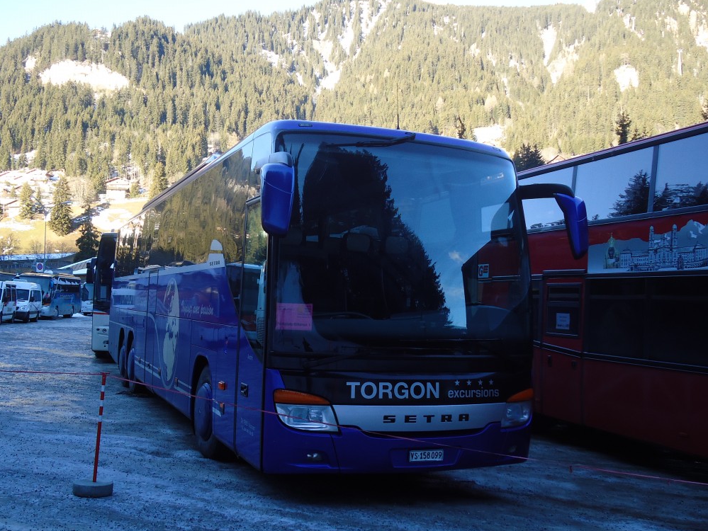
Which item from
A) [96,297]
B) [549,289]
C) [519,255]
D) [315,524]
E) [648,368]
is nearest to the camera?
[315,524]

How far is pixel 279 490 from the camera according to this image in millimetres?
7169

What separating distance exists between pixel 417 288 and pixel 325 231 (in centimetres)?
90

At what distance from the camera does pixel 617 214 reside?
9.93 metres

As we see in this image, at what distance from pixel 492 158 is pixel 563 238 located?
3.82 meters

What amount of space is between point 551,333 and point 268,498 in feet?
18.1

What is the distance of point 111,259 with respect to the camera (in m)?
19.7

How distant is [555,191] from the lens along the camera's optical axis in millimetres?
7609

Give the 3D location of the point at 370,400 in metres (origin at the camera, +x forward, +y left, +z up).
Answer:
(6.42, -0.13, -1.08)

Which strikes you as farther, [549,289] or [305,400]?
[549,289]

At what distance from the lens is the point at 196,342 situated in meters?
8.90

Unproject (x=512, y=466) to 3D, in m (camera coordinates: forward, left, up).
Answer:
(8.96, -1.76, -2.23)

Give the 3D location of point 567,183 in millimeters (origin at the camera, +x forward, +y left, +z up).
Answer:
(11393, -3010, 1166)

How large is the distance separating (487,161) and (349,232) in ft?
5.30

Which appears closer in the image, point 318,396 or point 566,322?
point 318,396

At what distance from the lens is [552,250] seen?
11146 mm

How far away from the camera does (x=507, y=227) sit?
7.23 meters

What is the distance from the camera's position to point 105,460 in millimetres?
8085

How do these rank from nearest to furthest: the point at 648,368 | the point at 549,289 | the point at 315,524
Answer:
the point at 315,524 → the point at 648,368 → the point at 549,289

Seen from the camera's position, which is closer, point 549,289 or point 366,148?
point 366,148

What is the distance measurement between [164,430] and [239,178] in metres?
4.16

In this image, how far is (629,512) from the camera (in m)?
7.18

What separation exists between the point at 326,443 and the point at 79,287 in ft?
196
